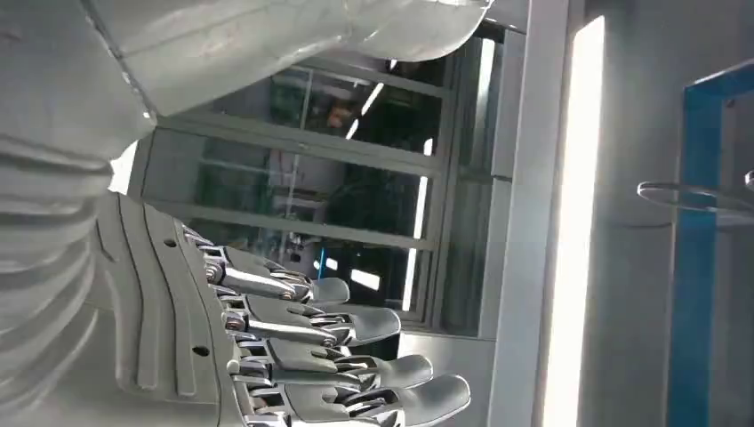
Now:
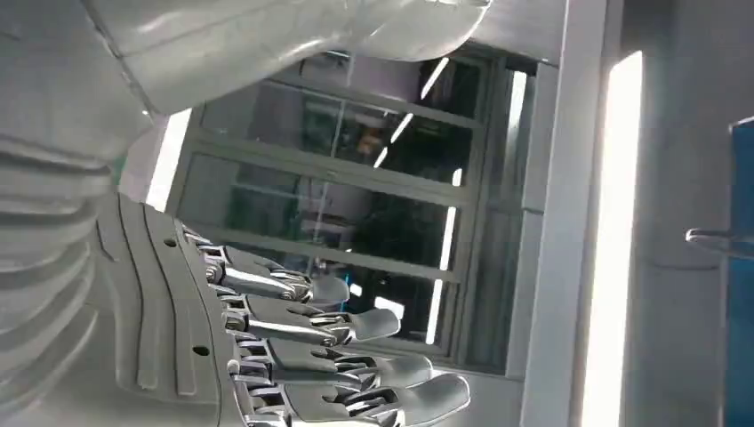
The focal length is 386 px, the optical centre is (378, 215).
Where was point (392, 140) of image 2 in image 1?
[363, 112]
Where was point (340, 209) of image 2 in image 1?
[313, 182]
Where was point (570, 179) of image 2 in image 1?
[537, 145]
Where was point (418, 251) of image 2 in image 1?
[391, 221]
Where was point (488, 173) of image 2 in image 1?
[458, 141]
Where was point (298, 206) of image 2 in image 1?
[269, 182]
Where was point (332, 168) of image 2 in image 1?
[303, 141]
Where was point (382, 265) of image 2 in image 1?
[357, 237]
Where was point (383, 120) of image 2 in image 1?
[353, 91]
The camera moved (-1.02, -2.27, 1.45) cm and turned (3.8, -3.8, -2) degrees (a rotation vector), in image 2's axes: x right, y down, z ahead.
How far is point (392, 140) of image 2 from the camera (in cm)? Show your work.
In image 1: (363, 112)
Lens distortion: small
Corrected for the turn = (363, 112) rotated by (-3.8, 3.8, 2) degrees = (392, 139)
Disparity in y = 139 - 140 = -1 px, too small to triangulate
Depth ≈ 328.5 cm
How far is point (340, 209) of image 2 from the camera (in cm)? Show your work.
In image 1: (313, 182)
Lens distortion: small
Corrected for the turn = (313, 182) rotated by (-3.8, 3.8, 2) degrees = (340, 206)
Disparity in y = 206 - 209 = -3 px, too small to triangulate
Depth ≈ 313.9 cm
